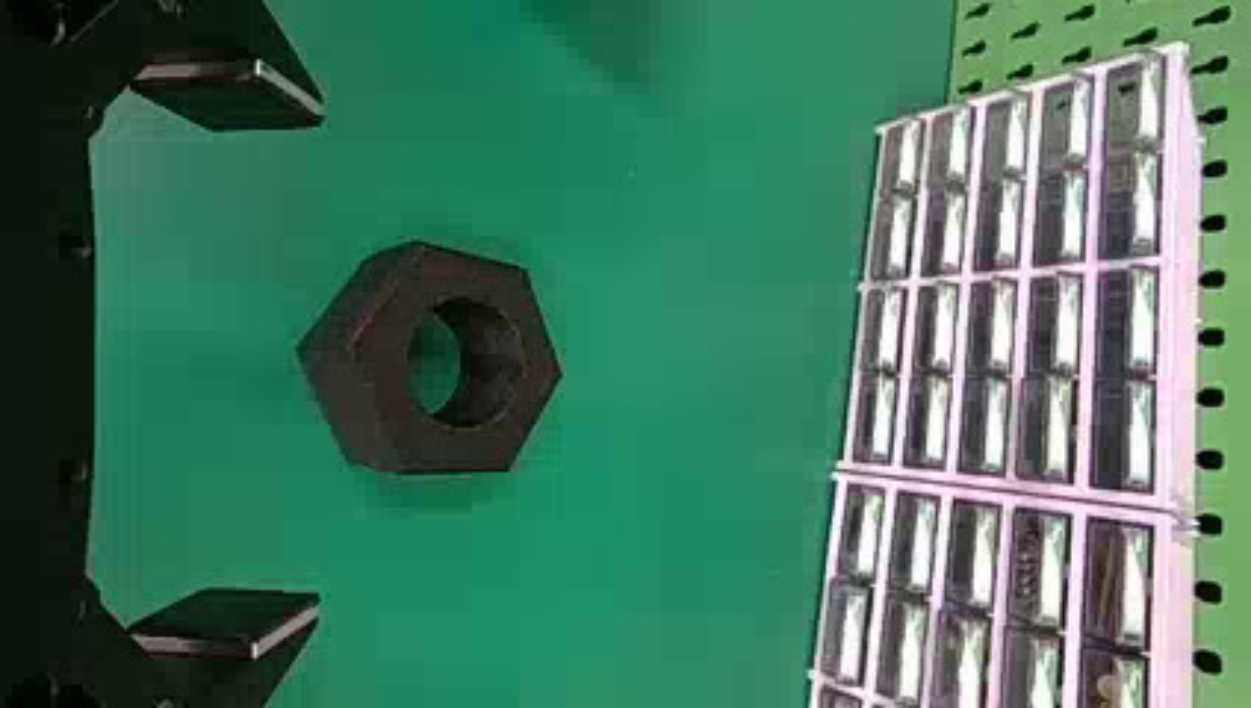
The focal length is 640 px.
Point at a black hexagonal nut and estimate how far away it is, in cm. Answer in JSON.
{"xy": [420, 281], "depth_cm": 23.3}
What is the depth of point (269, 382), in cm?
24.1
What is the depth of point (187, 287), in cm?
22.3
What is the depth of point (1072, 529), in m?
0.411
